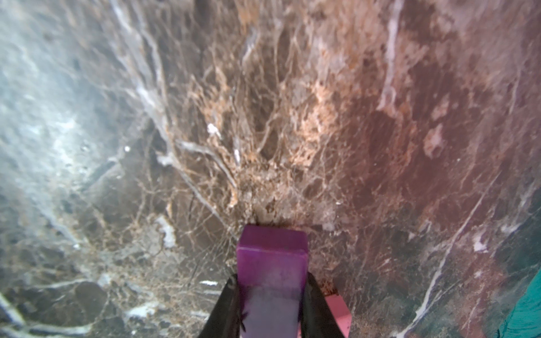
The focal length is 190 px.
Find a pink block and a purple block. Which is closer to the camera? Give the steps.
Pink block: at (341, 312), depth ≈ 11.4 cm
Purple block: at (271, 249), depth ≈ 7.5 cm
Compare the depths: 7.5 < 11.4
Closer: purple block
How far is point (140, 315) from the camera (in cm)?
9.6
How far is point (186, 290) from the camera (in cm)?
9.6
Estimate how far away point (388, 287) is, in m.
0.136
